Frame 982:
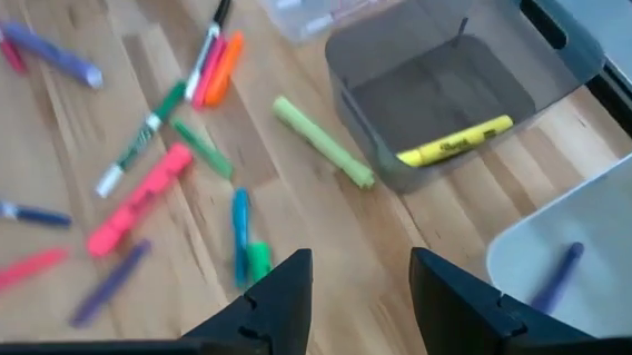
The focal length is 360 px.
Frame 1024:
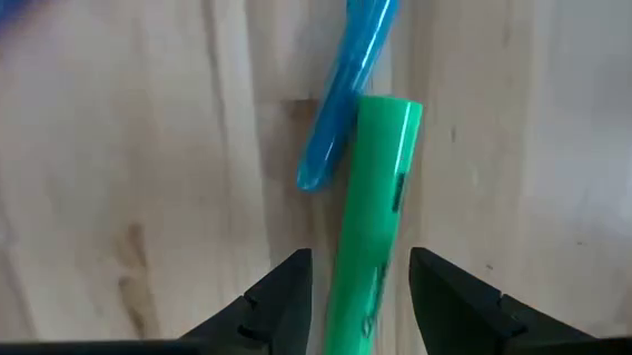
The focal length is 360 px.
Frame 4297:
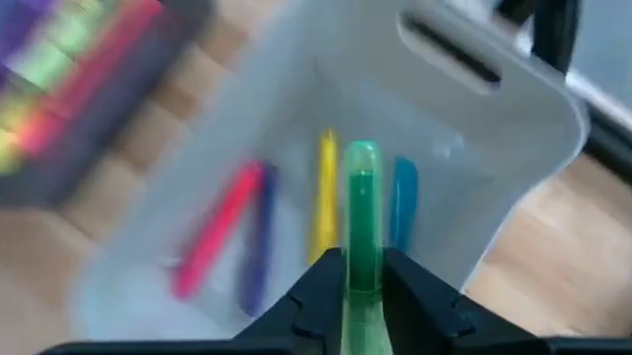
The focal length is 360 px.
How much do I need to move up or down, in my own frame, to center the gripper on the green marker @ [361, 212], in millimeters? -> up: 20 mm
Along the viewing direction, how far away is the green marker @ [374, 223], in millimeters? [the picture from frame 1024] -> 107 mm
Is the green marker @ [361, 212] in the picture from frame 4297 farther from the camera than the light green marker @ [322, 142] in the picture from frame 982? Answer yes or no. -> no
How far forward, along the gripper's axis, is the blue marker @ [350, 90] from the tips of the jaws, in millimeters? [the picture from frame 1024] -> 19 mm
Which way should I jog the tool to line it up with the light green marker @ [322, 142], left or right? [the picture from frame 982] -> left
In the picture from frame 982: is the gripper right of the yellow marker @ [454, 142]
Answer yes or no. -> no
